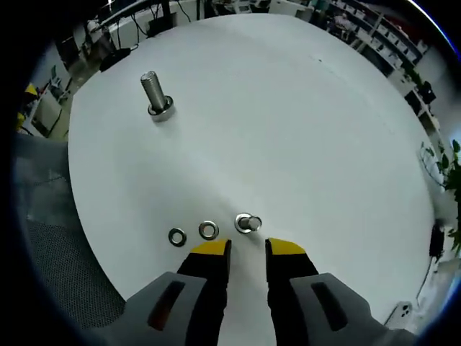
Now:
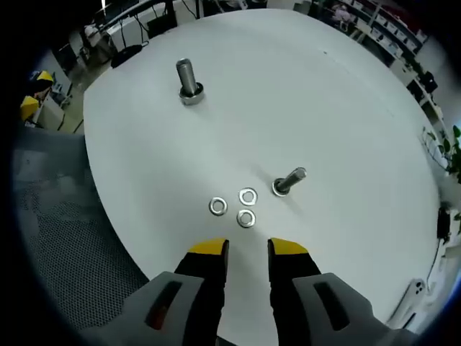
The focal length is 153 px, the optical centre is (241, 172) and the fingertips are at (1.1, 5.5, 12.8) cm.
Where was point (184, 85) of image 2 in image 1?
[152, 101]
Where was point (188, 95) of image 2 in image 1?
[157, 111]
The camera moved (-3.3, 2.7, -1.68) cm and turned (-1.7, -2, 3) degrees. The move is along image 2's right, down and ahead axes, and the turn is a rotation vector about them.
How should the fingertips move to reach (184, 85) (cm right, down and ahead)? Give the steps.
Match in image 1: (152, 101)
Lens distortion: too large to triangulate
Depth by eye ~ 16.6 cm
Right of the camera ~ -7.5 cm
Down from the camera ~ -11.4 cm
From the fingertips = (right, down, depth) - fingertips = (-7.5, -11.4, 16.6) - (1.1, 5.5, 12.8) = (-8.6, -16.9, 3.8) cm
Between the fingers? no
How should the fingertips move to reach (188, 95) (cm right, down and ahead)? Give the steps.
Match in image 1: (157, 111)
Lens distortion: too large to triangulate
Depth by eye ~ 17.9 cm
Right of the camera ~ -7.3 cm
Down from the camera ~ -10.5 cm
From the fingertips = (right, down, depth) - fingertips = (-7.3, -10.5, 17.9) - (1.1, 5.5, 12.8) = (-8.4, -16.0, 5.1) cm
Between the fingers? no
